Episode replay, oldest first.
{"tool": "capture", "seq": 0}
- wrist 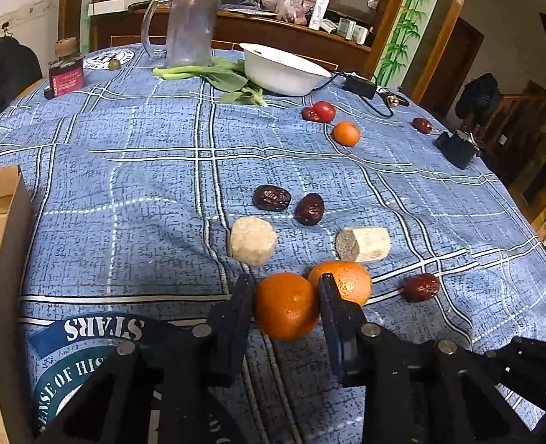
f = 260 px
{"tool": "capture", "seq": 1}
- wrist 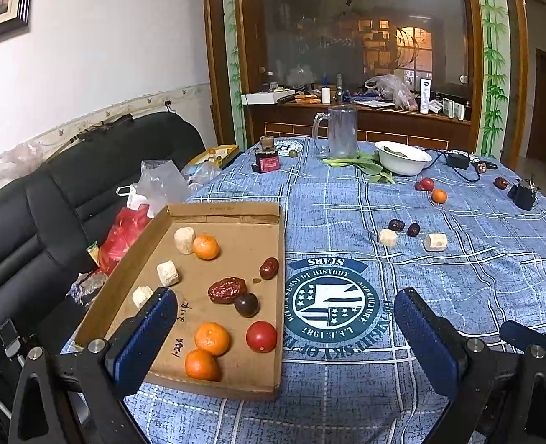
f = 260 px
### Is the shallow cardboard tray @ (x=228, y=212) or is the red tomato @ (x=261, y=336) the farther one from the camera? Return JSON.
{"value": "shallow cardboard tray"}

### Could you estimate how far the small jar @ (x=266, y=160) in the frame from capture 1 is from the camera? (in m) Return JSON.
{"value_m": 0.61}

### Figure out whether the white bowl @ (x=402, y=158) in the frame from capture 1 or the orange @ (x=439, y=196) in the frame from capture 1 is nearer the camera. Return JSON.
{"value": "orange"}

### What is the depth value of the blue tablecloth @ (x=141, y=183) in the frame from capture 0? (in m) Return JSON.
{"value_m": 0.16}

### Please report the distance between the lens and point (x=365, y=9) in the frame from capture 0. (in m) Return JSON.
{"value_m": 0.75}

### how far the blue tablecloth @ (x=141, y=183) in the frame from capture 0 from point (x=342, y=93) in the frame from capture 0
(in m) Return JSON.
{"value_m": 0.42}

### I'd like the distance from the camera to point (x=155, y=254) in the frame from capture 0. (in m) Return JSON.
{"value_m": 0.14}

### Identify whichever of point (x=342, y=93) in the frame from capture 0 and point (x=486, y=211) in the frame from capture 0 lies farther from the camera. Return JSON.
{"value": "point (x=342, y=93) in the frame from capture 0"}

